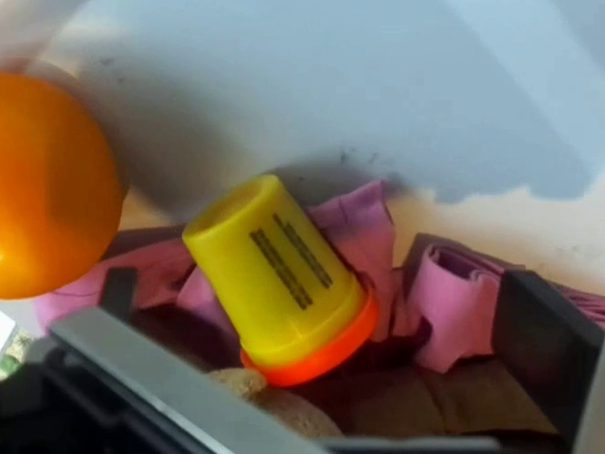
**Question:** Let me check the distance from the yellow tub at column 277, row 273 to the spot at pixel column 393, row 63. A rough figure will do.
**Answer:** approximately 7 centimeters

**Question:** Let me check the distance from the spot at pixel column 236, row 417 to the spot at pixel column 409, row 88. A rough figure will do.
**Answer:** approximately 14 centimeters

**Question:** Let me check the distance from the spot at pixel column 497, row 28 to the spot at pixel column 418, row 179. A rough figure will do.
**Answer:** approximately 6 centimeters

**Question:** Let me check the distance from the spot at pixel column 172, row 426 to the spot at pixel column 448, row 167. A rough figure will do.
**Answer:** approximately 15 centimeters

